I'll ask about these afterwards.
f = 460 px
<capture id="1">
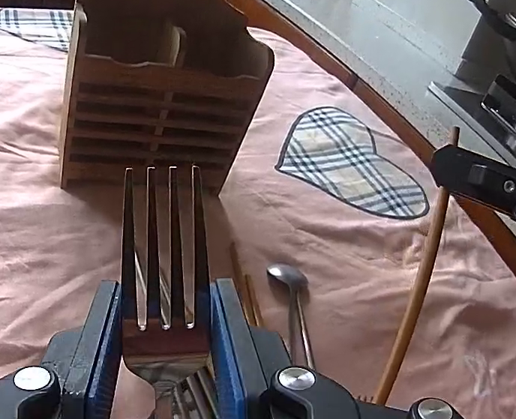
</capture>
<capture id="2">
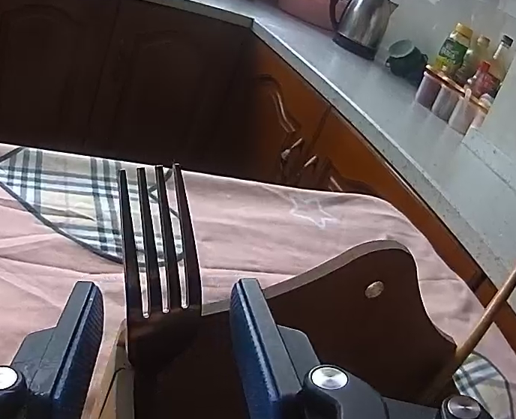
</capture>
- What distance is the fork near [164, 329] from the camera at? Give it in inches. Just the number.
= 4.9
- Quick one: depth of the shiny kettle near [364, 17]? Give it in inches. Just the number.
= 51.1
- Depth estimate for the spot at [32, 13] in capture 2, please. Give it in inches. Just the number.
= 37.4
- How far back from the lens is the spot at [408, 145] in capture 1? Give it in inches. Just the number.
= 25.7
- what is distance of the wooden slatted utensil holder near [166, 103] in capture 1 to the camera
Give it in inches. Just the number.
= 12.6
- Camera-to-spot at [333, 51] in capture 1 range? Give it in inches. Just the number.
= 29.9
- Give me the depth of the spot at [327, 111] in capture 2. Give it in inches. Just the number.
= 34.3
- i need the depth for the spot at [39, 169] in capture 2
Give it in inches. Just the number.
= 15.1
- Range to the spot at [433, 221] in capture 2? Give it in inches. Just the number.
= 24.6
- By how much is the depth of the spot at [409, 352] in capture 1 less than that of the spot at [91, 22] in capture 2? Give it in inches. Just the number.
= 26.5
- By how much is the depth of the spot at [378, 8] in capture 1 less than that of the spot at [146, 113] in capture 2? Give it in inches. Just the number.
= 7.5
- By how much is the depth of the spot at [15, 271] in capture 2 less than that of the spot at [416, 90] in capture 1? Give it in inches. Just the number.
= 16.2
